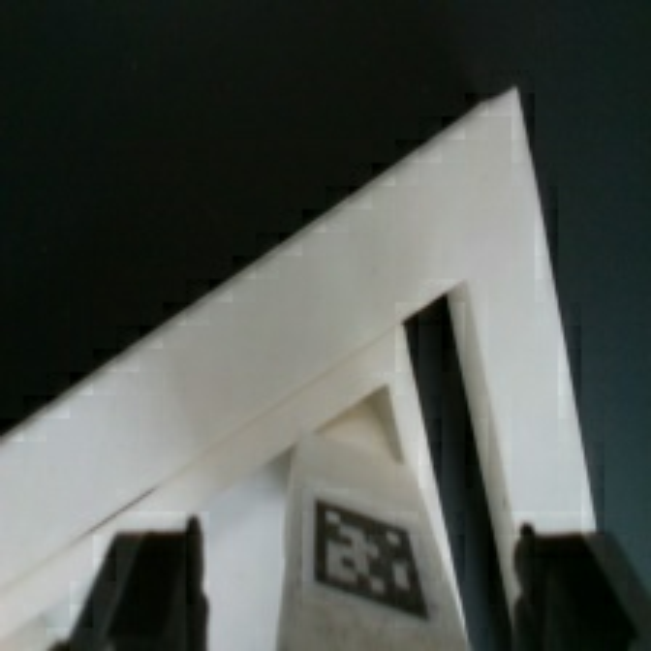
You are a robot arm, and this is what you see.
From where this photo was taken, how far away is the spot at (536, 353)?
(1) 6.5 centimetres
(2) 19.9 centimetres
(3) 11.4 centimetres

3

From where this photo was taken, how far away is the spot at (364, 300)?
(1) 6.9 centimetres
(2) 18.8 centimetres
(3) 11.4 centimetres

3

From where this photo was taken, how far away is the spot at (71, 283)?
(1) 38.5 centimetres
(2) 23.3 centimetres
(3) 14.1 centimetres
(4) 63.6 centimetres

3

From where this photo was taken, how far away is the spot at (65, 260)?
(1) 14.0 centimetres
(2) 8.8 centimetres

1

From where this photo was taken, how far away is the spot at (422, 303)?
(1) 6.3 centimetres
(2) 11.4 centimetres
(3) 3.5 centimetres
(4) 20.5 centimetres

2

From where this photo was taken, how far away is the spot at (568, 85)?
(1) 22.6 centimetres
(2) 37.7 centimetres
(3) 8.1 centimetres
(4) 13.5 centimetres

4

